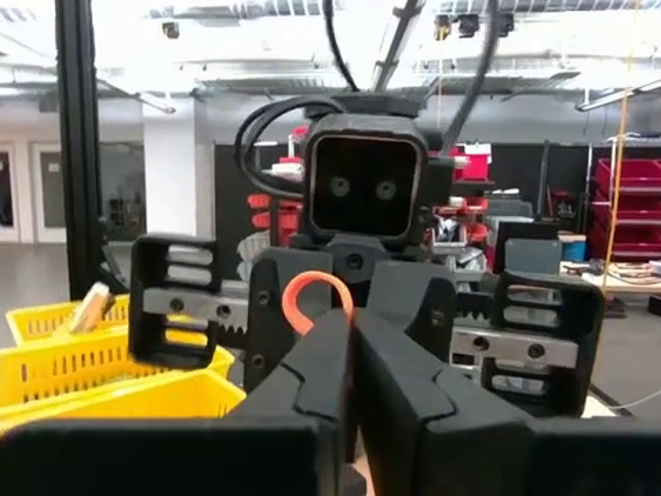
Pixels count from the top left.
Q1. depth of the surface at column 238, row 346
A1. 7.2 inches.

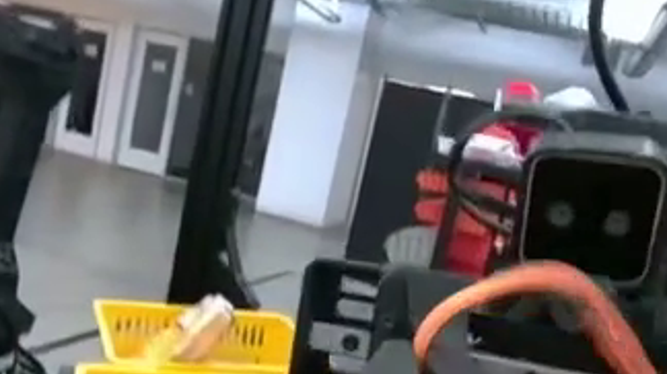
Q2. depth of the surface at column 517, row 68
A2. 186.2 inches.

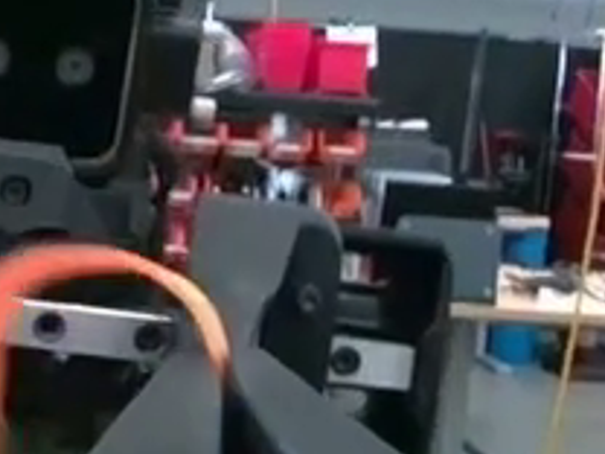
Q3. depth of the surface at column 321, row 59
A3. 87.6 inches.

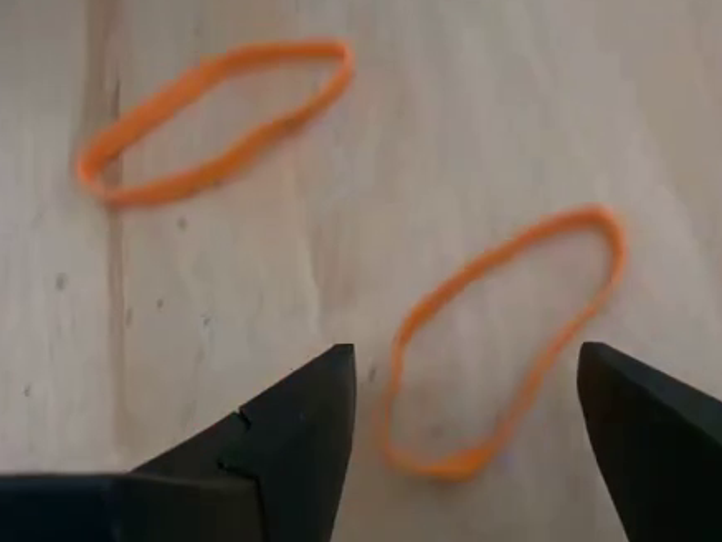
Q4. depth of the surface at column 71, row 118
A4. 6.1 inches.

